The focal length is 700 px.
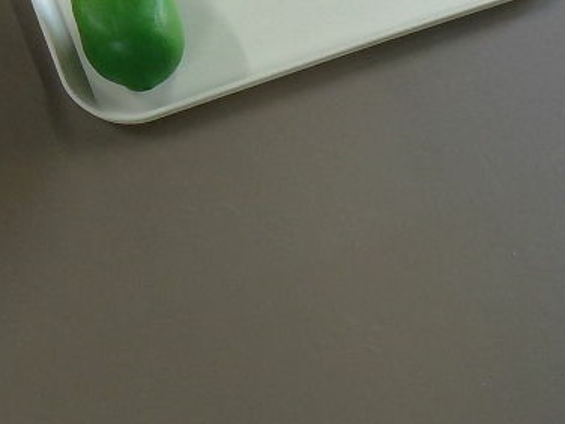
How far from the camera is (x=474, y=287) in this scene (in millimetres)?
358

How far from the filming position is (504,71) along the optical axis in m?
0.393

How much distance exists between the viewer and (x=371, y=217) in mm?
367

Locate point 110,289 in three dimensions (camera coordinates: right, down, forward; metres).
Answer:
(-0.084, 0.038, 0.353)

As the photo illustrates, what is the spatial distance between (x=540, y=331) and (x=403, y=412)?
85 mm

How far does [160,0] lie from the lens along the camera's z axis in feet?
1.147

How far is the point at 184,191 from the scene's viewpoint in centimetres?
36.7

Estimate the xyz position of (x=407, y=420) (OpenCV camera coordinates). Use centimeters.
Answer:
(6.2, 10.4, 33.9)

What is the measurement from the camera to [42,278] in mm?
353

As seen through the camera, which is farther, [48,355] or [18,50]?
[18,50]

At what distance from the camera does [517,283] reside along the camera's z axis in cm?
35.9

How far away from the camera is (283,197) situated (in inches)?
14.50

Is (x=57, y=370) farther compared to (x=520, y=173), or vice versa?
(x=520, y=173)

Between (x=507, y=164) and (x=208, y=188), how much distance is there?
16.2 centimetres

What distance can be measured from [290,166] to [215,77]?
6.2cm

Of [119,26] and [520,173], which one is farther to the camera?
[520,173]

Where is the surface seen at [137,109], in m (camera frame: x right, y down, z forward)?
(-0.074, -0.053, 0.375)

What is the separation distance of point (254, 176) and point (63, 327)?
11.9cm

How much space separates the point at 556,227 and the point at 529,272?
1.20 inches

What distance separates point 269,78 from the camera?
1.250 ft

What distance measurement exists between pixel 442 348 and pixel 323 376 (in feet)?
0.206
